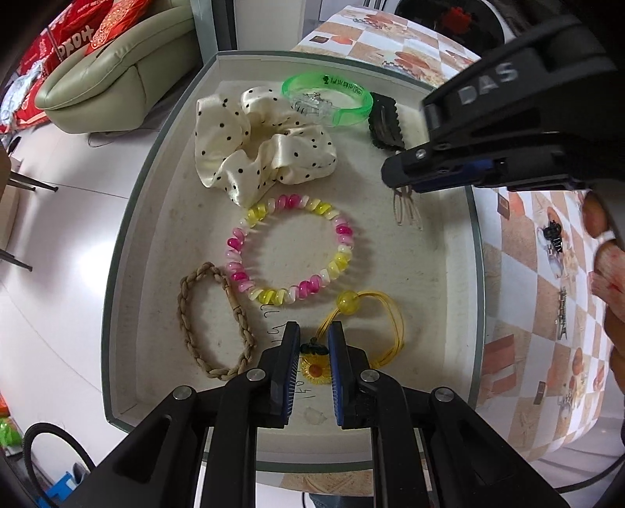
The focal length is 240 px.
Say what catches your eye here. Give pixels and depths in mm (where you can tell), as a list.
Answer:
- sunflower charm [315,369]: 120 mm
- braided brown bracelet [213,316]
- black hair clip [384,123]: 169 mm
- sofa [116,74]
- shallow tray [129,219]: 104 mm
- green bangle [327,97]

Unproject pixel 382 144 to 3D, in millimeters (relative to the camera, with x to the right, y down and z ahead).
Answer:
(50, -92, 159)

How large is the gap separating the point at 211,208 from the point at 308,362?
0.360 feet

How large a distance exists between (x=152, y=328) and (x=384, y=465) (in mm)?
140

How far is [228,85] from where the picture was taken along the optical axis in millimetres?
171

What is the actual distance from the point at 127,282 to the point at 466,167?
0.199 meters

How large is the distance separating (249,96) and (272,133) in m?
0.031

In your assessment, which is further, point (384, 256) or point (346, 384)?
point (384, 256)

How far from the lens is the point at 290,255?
139 millimetres

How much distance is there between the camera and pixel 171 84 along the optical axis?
0.648m

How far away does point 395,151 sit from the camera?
166 mm

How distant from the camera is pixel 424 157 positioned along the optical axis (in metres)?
0.097

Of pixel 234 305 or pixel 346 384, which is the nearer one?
pixel 346 384

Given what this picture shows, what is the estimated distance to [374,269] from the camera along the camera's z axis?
0.145 meters

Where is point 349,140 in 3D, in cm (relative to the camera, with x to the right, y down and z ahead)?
(2.6, -9.7, 16.6)

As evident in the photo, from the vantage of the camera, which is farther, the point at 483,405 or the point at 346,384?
the point at 483,405

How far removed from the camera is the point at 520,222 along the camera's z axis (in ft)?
0.600

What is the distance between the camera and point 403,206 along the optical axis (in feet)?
0.522
